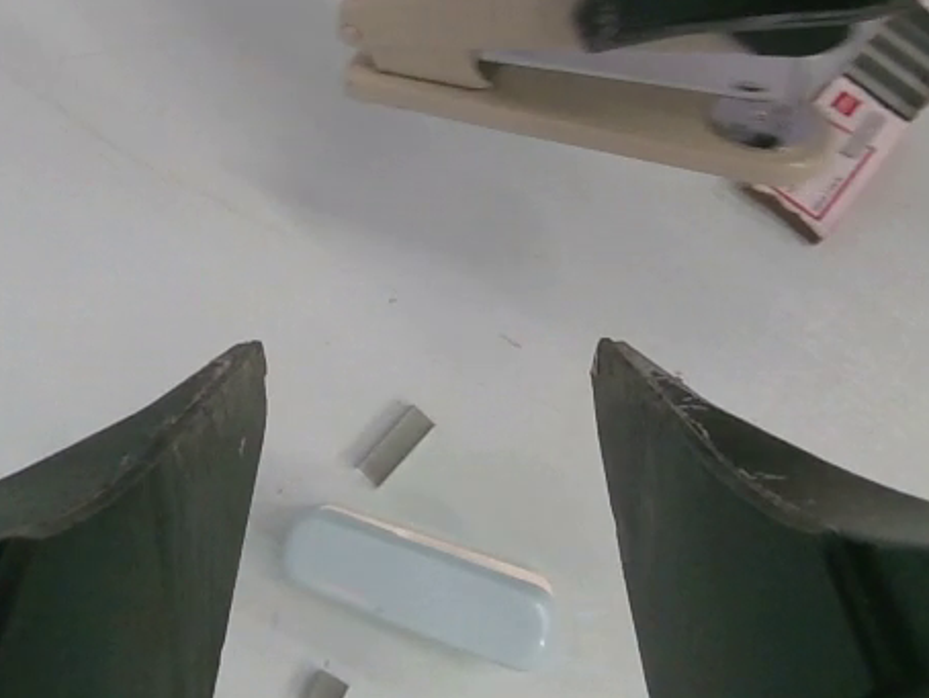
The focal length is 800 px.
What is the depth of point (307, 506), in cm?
33.6
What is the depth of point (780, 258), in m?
0.35
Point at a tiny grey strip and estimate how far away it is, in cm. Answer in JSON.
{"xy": [414, 424], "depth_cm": 34.0}
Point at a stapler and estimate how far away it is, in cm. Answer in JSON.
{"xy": [678, 46], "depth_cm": 21.1}
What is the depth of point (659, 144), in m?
0.23
